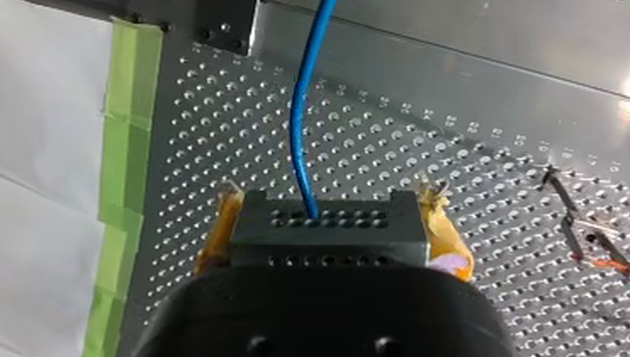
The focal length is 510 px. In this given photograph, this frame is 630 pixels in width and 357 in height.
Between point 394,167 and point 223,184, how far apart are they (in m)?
0.17

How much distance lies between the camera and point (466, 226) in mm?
465

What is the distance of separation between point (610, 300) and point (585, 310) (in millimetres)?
24

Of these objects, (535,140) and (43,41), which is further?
(43,41)

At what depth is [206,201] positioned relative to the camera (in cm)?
52.0

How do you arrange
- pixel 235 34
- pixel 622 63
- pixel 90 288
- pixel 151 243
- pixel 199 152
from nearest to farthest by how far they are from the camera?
1. pixel 622 63
2. pixel 235 34
3. pixel 199 152
4. pixel 151 243
5. pixel 90 288

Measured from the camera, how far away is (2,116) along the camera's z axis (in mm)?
549

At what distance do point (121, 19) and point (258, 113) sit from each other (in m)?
0.15

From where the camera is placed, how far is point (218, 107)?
485 millimetres

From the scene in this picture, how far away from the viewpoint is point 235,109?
1.583 ft

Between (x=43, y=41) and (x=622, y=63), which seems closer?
(x=622, y=63)

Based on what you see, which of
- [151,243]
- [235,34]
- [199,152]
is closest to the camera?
[235,34]

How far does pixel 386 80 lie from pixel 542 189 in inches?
6.51

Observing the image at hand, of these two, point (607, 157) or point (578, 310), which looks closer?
point (607, 157)

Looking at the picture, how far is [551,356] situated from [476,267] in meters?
0.12

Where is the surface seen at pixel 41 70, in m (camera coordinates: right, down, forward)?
(-0.273, -0.108, 0.519)

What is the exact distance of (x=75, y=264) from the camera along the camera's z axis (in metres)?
0.59

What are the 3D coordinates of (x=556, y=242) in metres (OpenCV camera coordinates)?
(0.215, 0.057, 0.450)

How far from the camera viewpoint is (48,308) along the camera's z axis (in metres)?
0.62

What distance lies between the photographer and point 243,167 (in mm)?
499

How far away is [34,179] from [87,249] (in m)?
0.09

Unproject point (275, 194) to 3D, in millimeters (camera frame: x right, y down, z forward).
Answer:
(-38, 16, 501)

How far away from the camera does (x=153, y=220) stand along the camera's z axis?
1.779 ft
